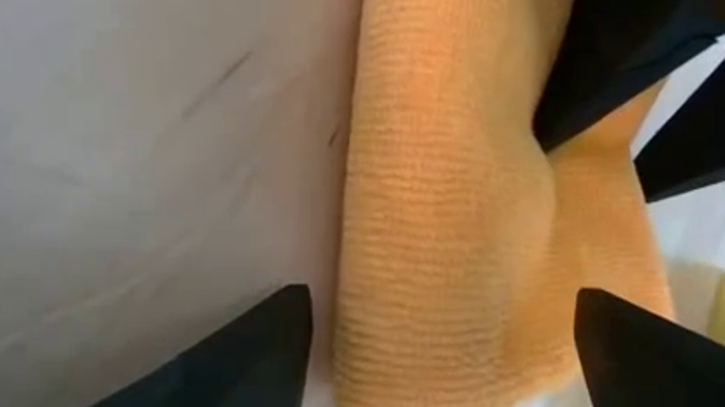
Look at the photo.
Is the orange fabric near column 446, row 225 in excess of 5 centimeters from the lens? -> Yes
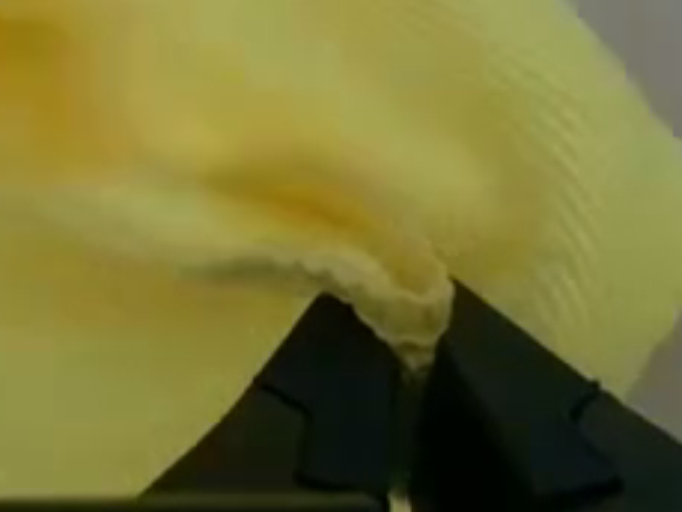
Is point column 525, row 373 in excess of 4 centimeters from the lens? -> Yes
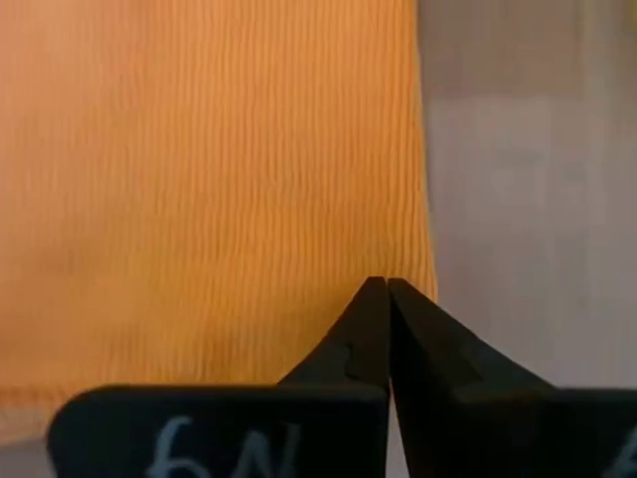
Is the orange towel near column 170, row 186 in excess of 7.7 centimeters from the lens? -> Yes
